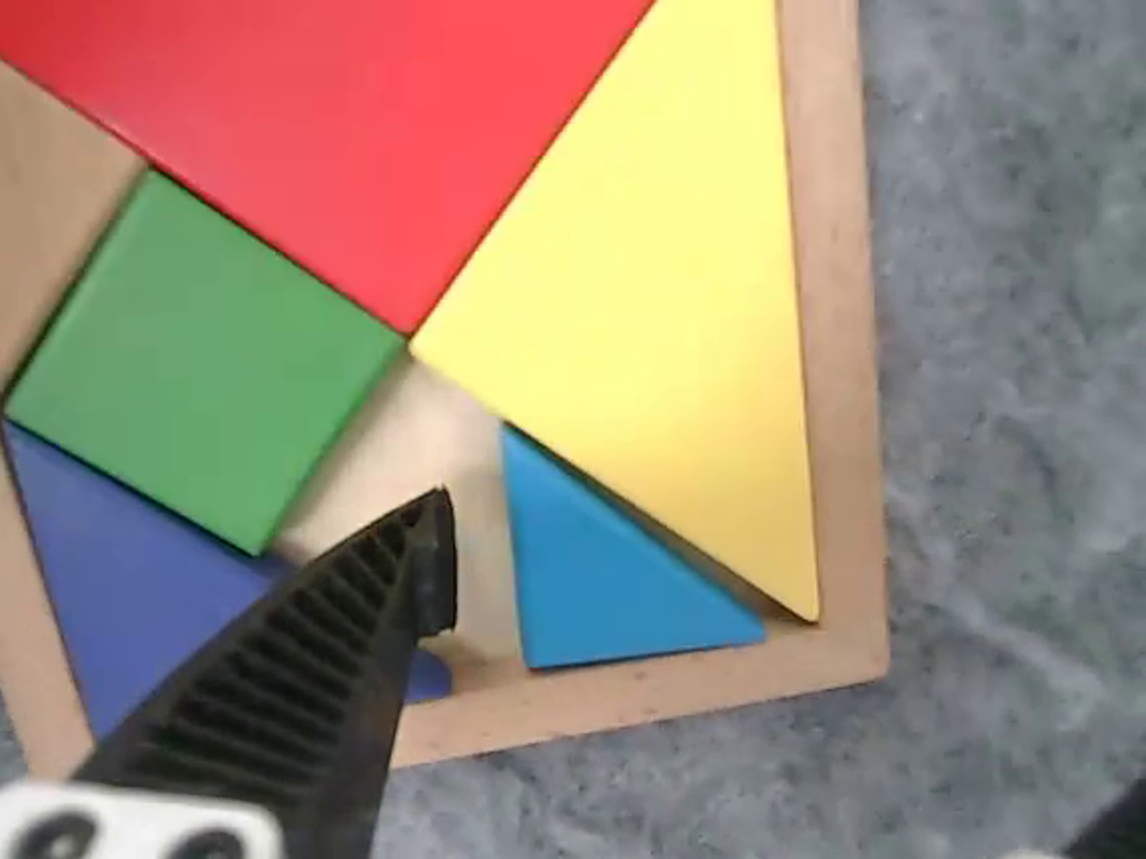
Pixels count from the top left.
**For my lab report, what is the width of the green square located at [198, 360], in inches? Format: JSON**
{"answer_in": 1.5}

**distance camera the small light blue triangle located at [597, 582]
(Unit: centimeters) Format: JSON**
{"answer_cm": 12.9}

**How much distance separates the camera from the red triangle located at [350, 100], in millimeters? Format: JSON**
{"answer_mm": 117}

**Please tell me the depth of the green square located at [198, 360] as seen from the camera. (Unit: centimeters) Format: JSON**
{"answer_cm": 12.1}

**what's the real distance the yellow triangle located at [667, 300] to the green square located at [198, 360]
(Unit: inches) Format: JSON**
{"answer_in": 2.5}

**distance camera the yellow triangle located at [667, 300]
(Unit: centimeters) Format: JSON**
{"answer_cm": 12.5}

